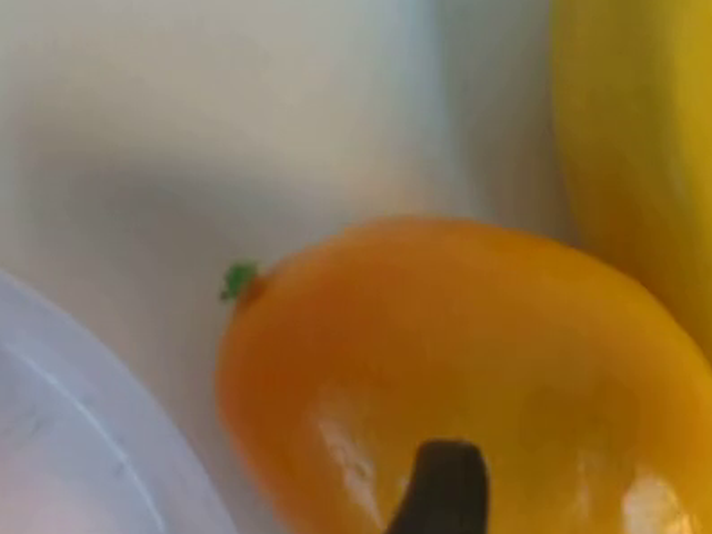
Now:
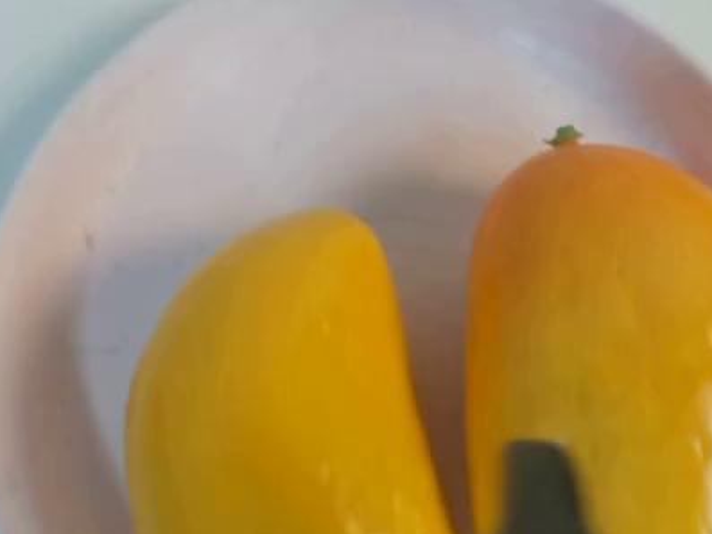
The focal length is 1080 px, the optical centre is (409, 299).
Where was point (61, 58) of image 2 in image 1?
out of view
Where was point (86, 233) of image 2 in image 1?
out of view
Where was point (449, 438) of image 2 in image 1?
out of view
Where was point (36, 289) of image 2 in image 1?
out of view
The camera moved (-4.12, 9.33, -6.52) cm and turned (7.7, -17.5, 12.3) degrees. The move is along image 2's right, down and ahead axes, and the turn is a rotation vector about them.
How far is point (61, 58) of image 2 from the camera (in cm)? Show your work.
In image 1: out of view, so can't triangulate
Depth ≈ 26.5 cm
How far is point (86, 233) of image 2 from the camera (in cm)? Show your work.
In image 1: out of view, so can't triangulate
Depth ≈ 25.7 cm
